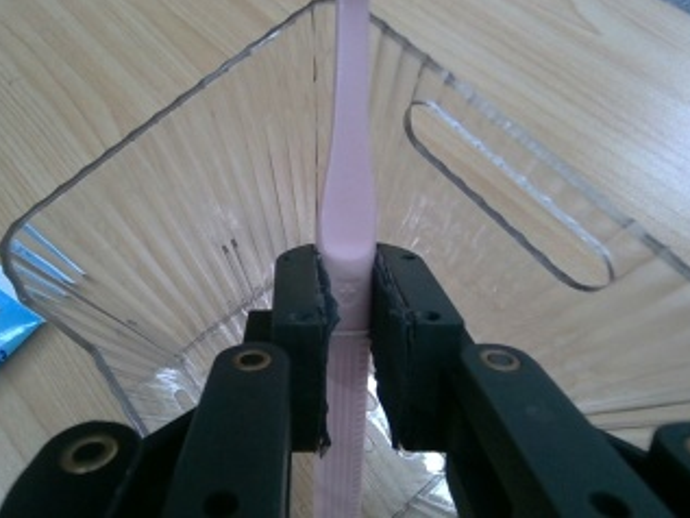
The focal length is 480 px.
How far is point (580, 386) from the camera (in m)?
0.18
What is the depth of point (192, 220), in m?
0.13
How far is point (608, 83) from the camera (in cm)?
23.7
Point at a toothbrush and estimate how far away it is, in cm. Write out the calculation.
Location: (347, 199)
Edge pixels: (320, 255), (373, 256)
Span in the image = sqrt((373 - 320)**2 + (256 - 255)**2) = 53 px
Real span ~ 1.0 cm
Distance = focal length * real span / span in the image = 480 * 1.0 / 53 = 9.1 cm
